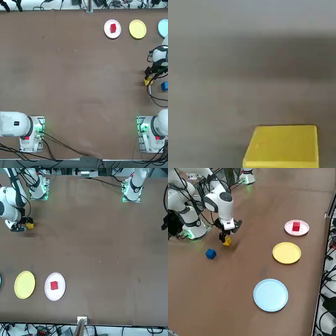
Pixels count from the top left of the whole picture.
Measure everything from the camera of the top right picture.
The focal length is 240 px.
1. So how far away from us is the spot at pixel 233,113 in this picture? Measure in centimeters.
20
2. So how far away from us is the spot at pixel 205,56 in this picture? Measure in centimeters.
19
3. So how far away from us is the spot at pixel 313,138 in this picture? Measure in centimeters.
17
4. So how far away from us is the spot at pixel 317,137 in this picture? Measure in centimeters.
17
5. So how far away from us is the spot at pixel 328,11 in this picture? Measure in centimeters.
16
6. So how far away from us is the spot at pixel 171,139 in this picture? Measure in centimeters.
22
